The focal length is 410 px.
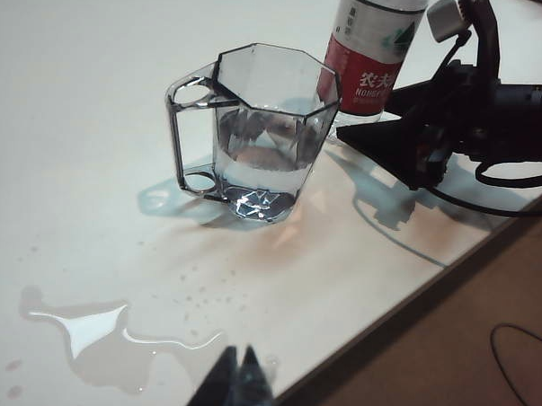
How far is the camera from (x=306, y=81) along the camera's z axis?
0.917ft

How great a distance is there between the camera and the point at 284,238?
300mm

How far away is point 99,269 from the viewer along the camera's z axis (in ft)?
0.85

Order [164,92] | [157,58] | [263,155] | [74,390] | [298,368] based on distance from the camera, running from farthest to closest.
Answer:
1. [157,58]
2. [164,92]
3. [263,155]
4. [298,368]
5. [74,390]

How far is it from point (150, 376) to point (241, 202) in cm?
12.5

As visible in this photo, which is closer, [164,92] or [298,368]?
[298,368]

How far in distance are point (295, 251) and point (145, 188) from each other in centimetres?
12.3

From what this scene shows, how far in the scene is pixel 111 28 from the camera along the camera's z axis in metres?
0.47

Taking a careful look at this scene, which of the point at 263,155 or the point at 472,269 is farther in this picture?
the point at 472,269

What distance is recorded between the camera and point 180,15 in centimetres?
51.7

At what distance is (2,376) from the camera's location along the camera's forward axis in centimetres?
21.1

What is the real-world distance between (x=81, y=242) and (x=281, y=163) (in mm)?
141

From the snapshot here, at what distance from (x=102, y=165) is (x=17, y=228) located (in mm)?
76

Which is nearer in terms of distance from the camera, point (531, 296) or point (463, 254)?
point (463, 254)

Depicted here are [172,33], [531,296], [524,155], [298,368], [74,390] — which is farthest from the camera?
[531,296]

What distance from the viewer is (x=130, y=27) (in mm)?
476

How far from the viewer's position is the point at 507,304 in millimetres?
1212

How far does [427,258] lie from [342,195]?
0.08 metres

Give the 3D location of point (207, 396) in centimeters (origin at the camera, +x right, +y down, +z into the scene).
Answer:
(-1.2, 3.7, 8.0)

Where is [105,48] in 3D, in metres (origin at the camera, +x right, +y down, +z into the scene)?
(-0.175, -0.164, 0.437)

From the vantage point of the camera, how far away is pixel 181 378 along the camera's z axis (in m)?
0.22

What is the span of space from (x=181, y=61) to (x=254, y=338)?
32.0cm

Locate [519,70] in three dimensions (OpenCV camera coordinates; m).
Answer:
(0.352, -0.188, 0.573)
